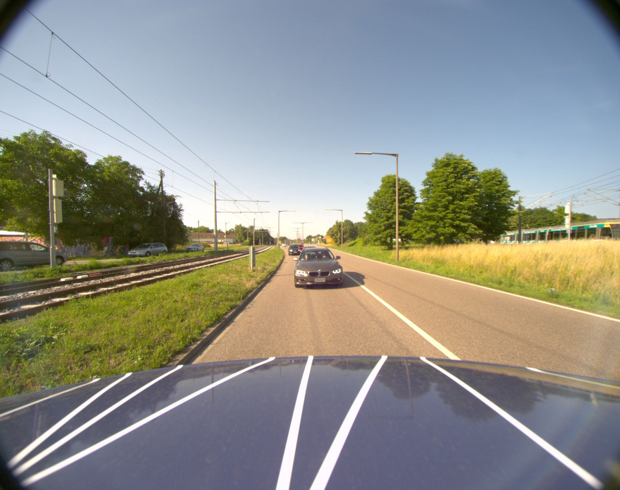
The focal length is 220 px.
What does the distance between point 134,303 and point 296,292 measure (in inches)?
180

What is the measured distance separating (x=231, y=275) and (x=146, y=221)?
2527cm

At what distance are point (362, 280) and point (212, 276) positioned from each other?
21.0 feet

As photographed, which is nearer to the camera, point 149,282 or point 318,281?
point 318,281

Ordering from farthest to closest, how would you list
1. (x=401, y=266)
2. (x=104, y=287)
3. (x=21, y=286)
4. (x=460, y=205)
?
(x=460, y=205), (x=401, y=266), (x=21, y=286), (x=104, y=287)

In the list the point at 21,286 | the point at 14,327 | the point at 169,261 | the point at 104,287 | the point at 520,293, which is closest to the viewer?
the point at 14,327

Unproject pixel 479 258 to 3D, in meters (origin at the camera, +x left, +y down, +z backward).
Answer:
(-9.09, 0.61, -11.77)

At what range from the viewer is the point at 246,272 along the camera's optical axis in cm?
1099

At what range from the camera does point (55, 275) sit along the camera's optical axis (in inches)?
384

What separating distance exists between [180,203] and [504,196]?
44424mm

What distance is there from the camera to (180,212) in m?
33.6

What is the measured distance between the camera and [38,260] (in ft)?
42.8

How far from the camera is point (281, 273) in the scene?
1311 centimetres

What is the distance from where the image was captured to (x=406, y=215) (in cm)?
3566

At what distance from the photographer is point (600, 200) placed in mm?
26246

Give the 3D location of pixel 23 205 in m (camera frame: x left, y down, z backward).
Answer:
(25.56, -3.69, -19.32)

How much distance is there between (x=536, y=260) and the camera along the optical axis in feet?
33.2

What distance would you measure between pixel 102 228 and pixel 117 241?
6.45 ft

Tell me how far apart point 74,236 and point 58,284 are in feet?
66.3

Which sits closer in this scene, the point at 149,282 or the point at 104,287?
the point at 104,287

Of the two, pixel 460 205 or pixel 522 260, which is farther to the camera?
pixel 460 205

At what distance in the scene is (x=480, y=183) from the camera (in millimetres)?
22636

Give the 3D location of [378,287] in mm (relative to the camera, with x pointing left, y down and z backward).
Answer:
(-2553, 1521, -8238)
